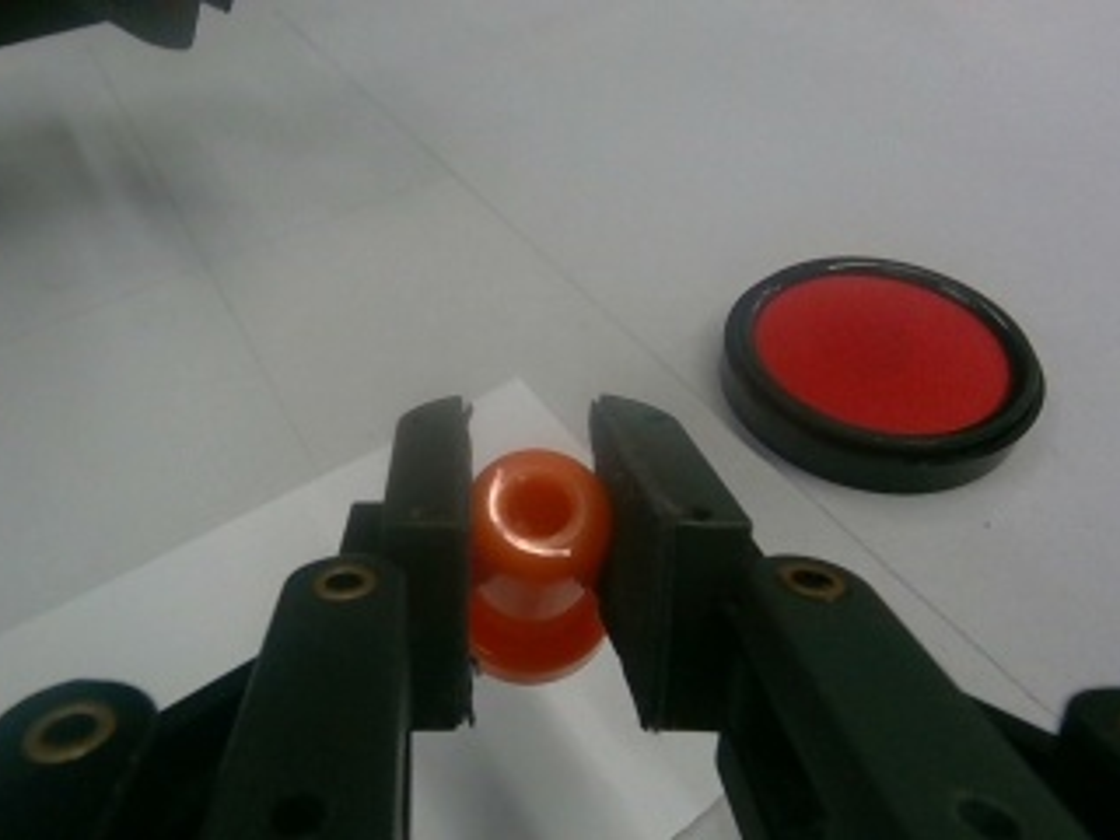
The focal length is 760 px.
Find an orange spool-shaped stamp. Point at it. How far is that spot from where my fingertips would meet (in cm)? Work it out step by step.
Where the fingertips would meet: at (524, 463), depth ≈ 11.2 cm
Orange spool-shaped stamp: at (540, 502), depth ≈ 9.2 cm
Forward = object depth − fingertip depth = 9.2 − 11.2 = -2.0 cm
Right of the fingertips ≈ 0.0 cm
Down from the fingertips ≈ 0.4 cm
Straight-line distance = √(forward² + right² + down²) = √((-2.0)² + 0.0² + 0.4²) = 2.0 cm
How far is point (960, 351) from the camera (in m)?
0.177
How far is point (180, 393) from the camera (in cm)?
21.1
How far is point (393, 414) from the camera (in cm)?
19.8
